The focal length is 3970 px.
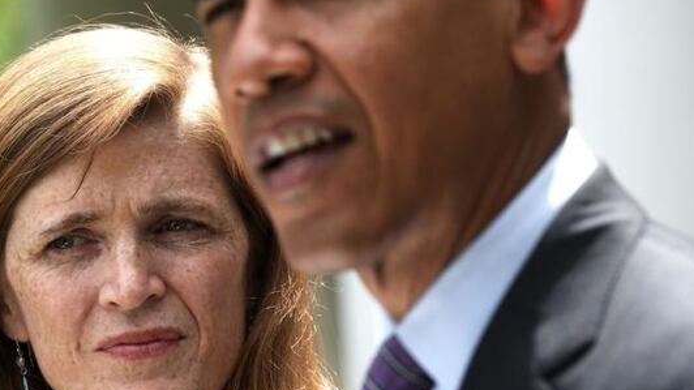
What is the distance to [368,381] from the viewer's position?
15.1 feet

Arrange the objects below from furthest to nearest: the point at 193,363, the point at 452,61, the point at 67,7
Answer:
the point at 67,7 > the point at 193,363 > the point at 452,61

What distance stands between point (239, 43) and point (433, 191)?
267 millimetres

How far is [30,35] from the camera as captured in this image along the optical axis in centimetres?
1974

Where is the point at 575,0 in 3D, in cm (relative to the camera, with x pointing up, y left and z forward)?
(21, -25, 429)

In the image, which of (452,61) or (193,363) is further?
(193,363)

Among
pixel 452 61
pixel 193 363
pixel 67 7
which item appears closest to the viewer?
pixel 452 61

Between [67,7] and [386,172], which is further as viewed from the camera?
[67,7]

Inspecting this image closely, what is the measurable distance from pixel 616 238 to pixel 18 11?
101 ft

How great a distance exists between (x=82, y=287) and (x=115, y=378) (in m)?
0.17

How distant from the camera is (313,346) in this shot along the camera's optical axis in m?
8.04

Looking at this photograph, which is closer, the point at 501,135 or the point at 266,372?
the point at 501,135

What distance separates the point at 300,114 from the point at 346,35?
0.10 meters

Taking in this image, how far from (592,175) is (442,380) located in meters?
0.28

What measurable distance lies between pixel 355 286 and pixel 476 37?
745cm

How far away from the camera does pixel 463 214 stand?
4.35m

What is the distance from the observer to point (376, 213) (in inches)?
168

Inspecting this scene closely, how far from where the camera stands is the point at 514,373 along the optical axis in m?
4.20

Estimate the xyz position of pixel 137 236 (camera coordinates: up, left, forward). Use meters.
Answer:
(-0.07, 0.37, 7.02)

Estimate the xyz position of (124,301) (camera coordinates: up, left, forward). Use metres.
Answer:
(-0.19, 0.39, 6.90)

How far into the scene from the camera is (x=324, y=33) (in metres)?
4.23

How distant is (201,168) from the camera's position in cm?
726

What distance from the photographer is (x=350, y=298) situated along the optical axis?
12.0 meters
